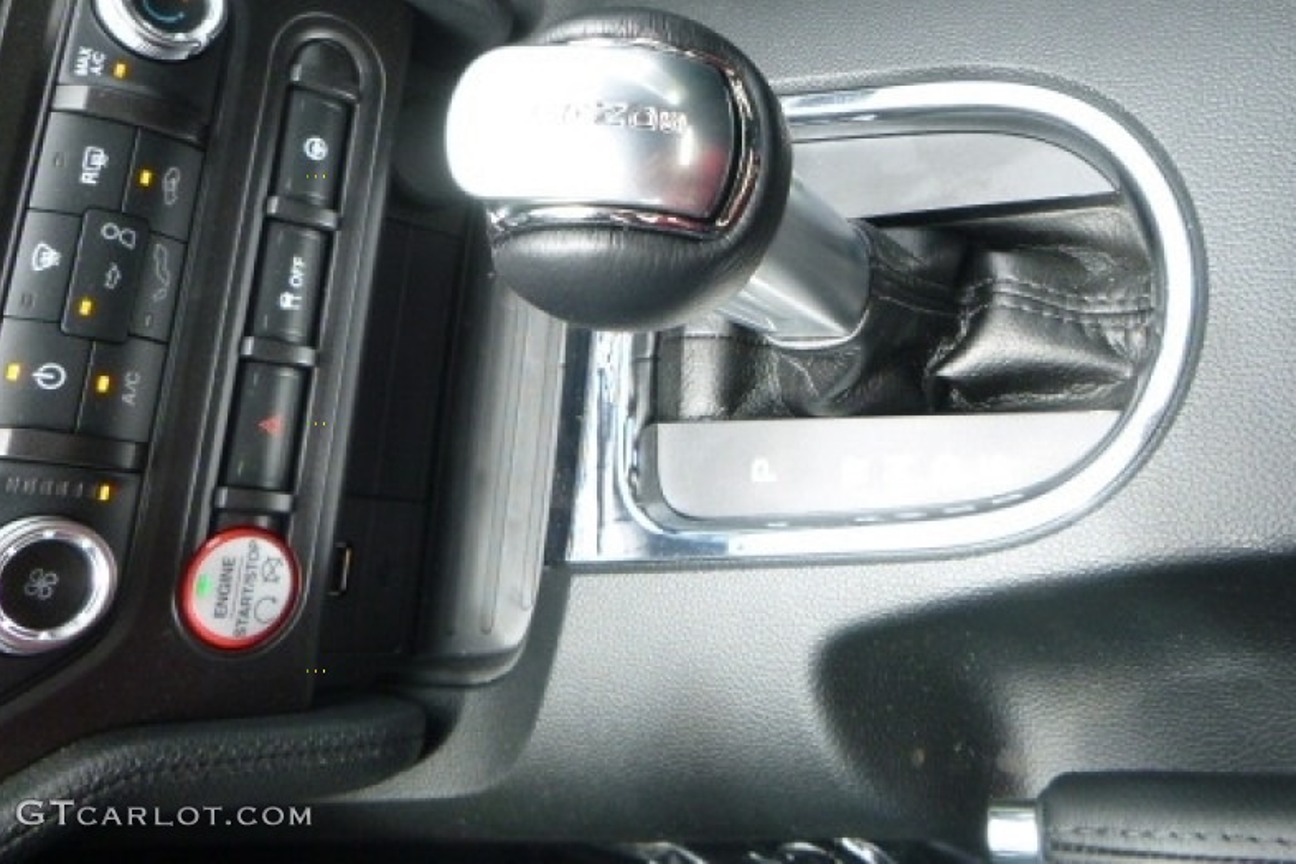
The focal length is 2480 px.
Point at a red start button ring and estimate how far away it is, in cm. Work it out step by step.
Position in the image: (239, 589)
Edge pixels: (203, 642), (274, 535)
Size in pixels = √((274 - 203)² + (642 - 535)²) = 128 px
Physical size ≈ 3.0 cm
Distance = focal length × physical size / size in pixels = 2480 × 3.0 / 128 = 58.1 cm
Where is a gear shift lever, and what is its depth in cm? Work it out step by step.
Position in the image: (650, 182)
Edge pixels: (464, 78), (866, 307)
Size in pixels = √((866 - 464)² + (307 - 78)²) = 463 px
Physical size ≈ 9.3 cm
Distance = focal length × physical size / size in pixels = 2480 × 9.3 / 463 = 49.8 cm
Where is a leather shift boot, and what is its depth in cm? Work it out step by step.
Position in the image: (945, 328)
Edge pixels: (658, 389), (1151, 286)
Size in pixels = √((1151 - 658)² + (389 - 286)²) = 504 px
Physical size ≈ 12.9 cm
Distance = focal length × physical size / size in pixels = 2480 × 12.9 / 504 = 63.5 cm
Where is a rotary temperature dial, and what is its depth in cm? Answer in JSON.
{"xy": [160, 2], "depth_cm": 59.1}
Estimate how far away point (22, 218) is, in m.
0.56
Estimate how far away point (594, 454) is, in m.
0.63
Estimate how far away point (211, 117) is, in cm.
59.7
